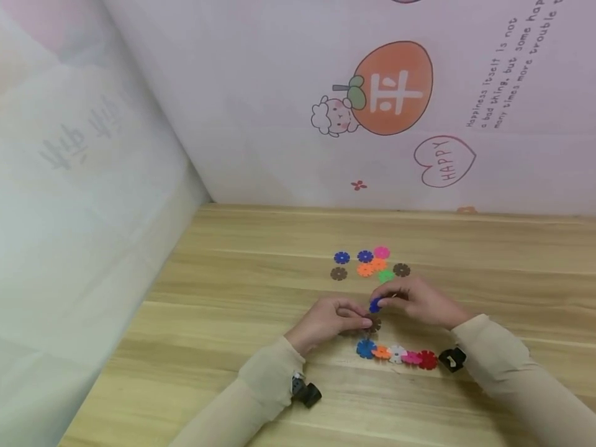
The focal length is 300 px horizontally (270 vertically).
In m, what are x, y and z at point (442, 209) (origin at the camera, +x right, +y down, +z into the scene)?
(0.331, -0.035, 0.659)

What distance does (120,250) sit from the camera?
52.4 centimetres

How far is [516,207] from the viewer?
628 mm

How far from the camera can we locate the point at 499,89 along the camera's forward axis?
428 mm

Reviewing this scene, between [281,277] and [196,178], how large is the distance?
360mm

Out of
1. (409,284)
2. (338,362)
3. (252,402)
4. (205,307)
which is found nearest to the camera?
(252,402)

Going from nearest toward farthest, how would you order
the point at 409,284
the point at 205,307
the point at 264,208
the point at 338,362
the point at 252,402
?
1. the point at 252,402
2. the point at 409,284
3. the point at 338,362
4. the point at 205,307
5. the point at 264,208

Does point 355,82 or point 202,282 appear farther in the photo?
point 202,282

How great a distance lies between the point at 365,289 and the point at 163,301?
1.262 ft

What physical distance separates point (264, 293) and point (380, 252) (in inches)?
9.92

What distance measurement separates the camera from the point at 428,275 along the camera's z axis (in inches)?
21.90

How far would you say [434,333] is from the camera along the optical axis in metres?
0.473

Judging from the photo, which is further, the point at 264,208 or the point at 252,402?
the point at 264,208

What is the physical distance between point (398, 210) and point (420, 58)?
367mm

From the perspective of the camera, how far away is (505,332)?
0.343 metres

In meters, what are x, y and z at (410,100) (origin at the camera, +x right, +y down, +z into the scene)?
(0.181, -0.220, 0.466)

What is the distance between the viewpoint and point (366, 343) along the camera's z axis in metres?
0.466

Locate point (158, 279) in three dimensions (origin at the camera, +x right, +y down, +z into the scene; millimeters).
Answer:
(-285, 127, 621)

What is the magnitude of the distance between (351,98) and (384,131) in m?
0.088

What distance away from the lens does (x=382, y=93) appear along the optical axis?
1.524 feet

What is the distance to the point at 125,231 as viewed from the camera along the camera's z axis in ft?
1.747

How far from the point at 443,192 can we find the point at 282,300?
1.371 feet

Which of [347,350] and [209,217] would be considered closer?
[347,350]
